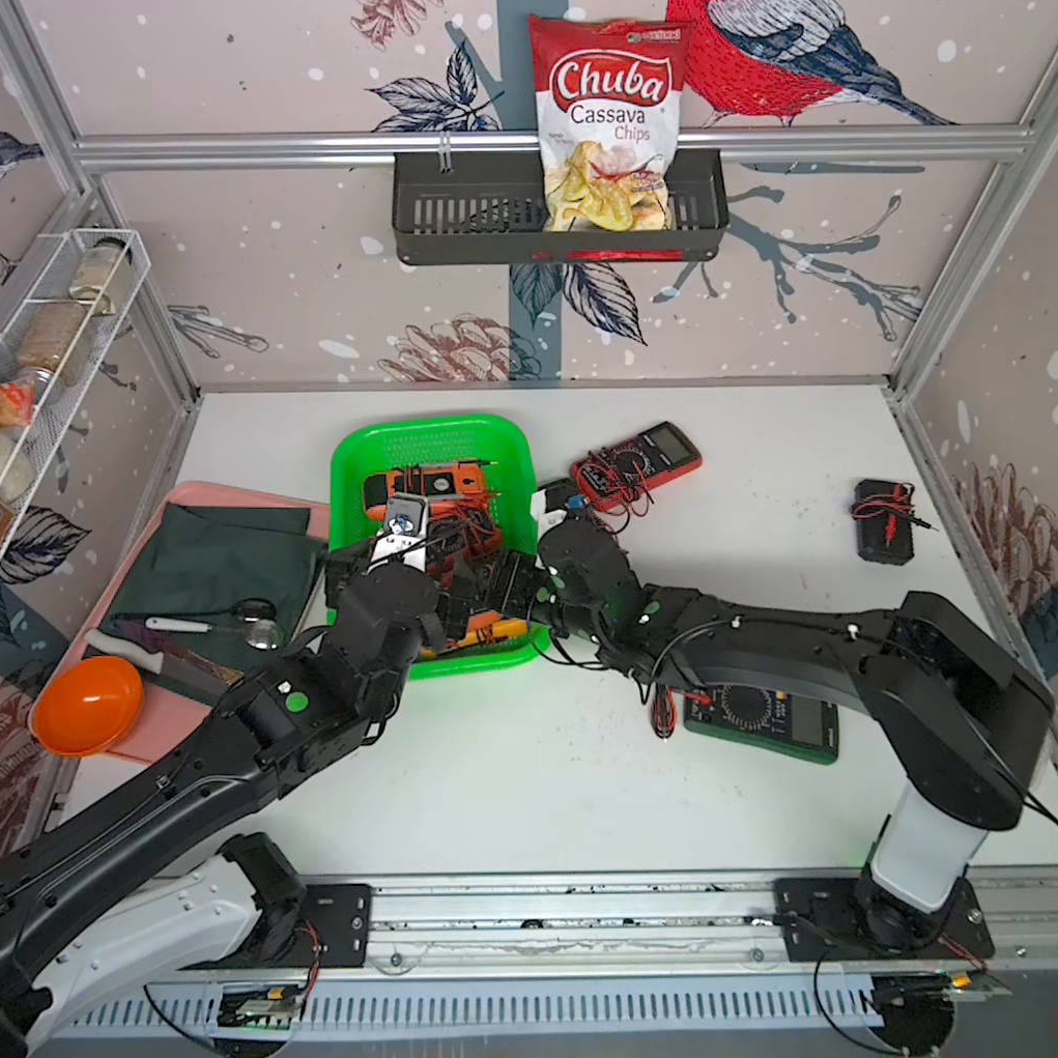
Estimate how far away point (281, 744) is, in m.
0.510
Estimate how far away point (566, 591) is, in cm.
68.6
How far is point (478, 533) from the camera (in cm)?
97.7
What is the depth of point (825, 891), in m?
0.767
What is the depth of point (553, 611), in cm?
74.5
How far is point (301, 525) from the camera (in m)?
1.052
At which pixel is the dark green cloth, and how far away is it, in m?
(192, 554), 1.018 m
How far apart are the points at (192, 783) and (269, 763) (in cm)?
4.8
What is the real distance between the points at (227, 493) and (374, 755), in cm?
45.4
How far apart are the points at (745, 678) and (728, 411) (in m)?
0.693
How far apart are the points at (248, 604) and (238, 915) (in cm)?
42.5
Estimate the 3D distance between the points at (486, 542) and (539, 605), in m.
0.235
